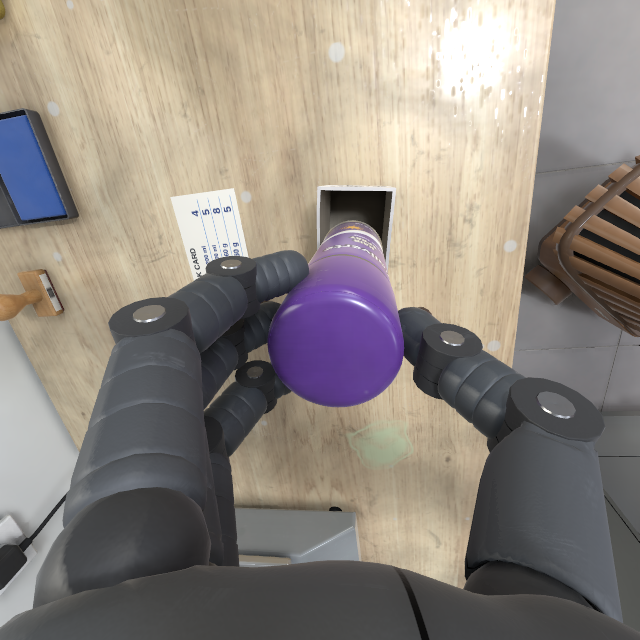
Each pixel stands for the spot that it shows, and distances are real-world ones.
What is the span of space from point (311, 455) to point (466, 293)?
1.054 feet

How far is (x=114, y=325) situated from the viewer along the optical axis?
0.072m

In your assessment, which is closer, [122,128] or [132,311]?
[132,311]

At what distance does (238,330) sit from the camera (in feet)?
0.372

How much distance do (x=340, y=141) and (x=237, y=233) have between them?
5.78 inches

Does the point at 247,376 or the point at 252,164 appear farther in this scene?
the point at 252,164

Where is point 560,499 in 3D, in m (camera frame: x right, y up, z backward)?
(0.046, -0.034, -0.061)

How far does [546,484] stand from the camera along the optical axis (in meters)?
0.064

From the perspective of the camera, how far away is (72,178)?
36.7 centimetres

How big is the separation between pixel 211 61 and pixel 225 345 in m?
0.329

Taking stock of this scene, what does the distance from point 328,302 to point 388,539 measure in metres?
0.592

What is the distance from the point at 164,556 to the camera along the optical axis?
0.037 metres

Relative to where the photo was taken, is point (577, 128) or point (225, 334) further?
point (577, 128)

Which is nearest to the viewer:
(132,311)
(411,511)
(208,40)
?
(132,311)

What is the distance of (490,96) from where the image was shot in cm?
28.9

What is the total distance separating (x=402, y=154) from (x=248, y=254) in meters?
0.195

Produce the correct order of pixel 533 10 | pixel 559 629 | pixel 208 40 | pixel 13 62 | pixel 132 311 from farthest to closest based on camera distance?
pixel 13 62, pixel 208 40, pixel 533 10, pixel 132 311, pixel 559 629

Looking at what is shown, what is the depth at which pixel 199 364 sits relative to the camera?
0.073m

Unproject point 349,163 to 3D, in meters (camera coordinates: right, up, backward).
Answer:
(0.030, 0.158, -0.325)

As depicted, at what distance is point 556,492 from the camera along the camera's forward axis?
6.3 centimetres

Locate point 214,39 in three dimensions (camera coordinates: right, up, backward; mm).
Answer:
(-98, 260, -298)

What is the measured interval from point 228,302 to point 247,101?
30.8 centimetres

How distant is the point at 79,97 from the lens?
33.3cm
